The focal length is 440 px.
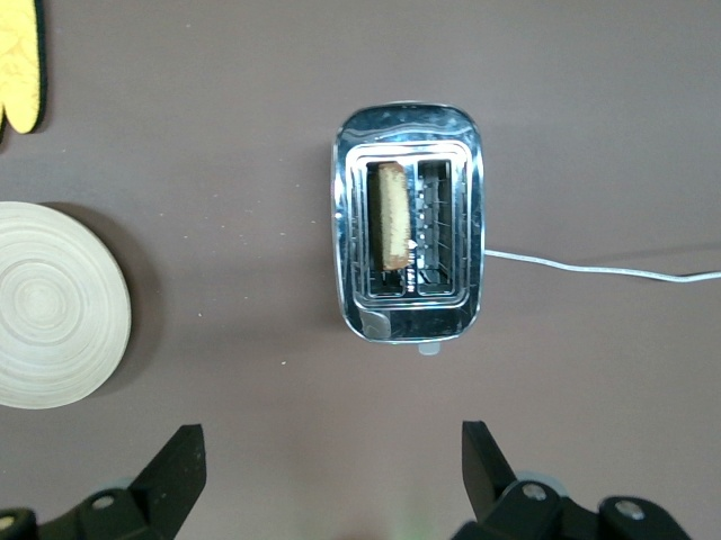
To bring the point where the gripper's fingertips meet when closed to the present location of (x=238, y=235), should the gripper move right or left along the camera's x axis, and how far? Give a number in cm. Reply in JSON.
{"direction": "left", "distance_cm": 17.0}

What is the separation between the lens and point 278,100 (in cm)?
59.8

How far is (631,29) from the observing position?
0.578 m

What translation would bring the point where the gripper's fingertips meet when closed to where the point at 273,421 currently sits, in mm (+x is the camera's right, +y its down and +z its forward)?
(-129, 173, 513)

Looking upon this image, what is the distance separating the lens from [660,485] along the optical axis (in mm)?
690

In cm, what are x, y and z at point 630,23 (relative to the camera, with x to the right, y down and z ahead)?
(35.7, -33.3, 57.7)

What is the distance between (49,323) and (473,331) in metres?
0.633

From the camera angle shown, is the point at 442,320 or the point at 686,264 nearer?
the point at 442,320

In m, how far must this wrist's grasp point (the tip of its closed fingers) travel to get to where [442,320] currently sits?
0.312

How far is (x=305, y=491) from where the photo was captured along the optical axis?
2.285 feet

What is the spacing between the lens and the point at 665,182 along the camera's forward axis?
612mm

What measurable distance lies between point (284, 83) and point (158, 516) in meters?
0.580

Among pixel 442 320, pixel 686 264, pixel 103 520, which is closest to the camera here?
pixel 103 520

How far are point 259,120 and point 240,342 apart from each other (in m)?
0.324

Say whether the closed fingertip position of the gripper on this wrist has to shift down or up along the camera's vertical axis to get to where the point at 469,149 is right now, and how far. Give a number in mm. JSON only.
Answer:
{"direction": "up", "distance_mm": 181}

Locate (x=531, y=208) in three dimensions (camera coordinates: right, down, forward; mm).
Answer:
(239, -90, 619)

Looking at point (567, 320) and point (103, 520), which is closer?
point (103, 520)

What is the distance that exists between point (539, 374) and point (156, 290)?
23.21 inches

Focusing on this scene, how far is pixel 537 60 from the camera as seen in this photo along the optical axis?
23.09 inches

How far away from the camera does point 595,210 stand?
24.38 inches

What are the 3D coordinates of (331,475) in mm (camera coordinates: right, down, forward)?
(-50, 325, 692)

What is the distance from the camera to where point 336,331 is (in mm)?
652

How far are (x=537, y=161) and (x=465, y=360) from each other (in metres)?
0.307

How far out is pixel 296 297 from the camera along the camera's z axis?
0.644 metres

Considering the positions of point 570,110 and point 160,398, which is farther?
point 160,398

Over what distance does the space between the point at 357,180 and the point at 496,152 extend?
26.5 centimetres

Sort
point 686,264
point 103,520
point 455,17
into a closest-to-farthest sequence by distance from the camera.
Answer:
point 103,520 → point 455,17 → point 686,264
